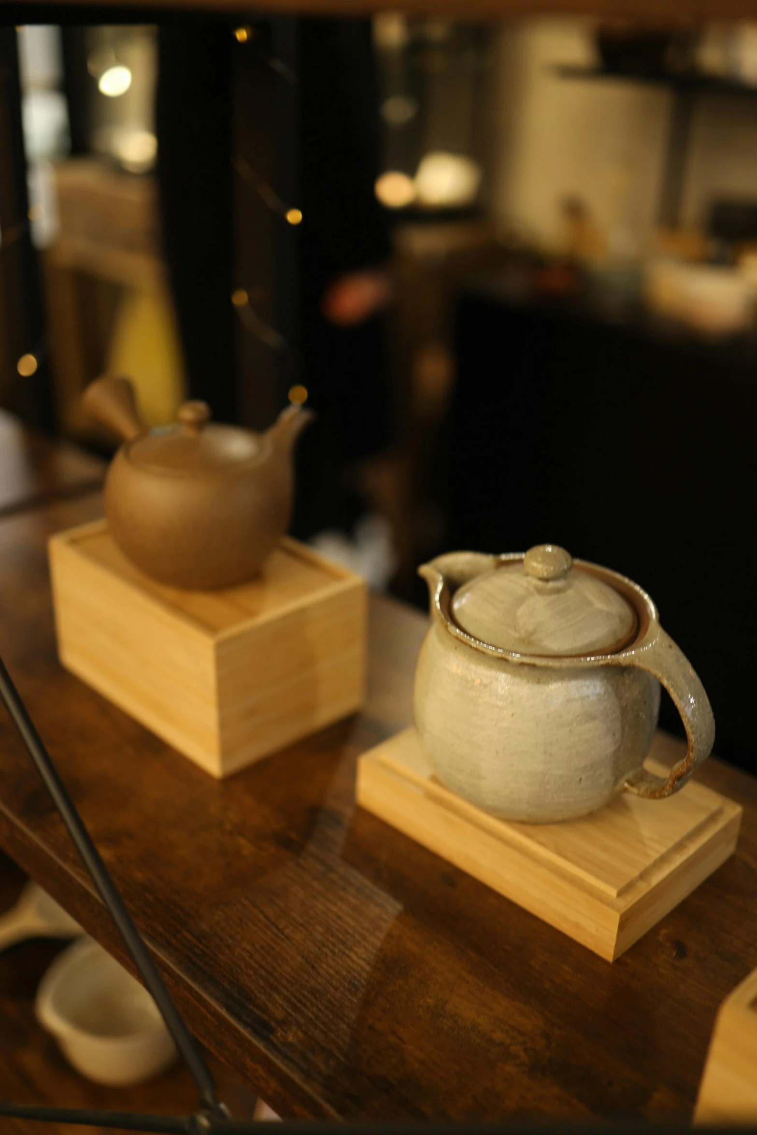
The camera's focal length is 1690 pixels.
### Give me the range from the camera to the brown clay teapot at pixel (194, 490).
89.7 centimeters.

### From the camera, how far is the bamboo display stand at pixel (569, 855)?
80.5 centimeters.

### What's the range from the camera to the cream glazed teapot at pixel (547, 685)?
77.4 centimeters.

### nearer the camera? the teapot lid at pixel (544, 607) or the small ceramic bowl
The teapot lid.

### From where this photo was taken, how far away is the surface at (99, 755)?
93.3 centimeters.

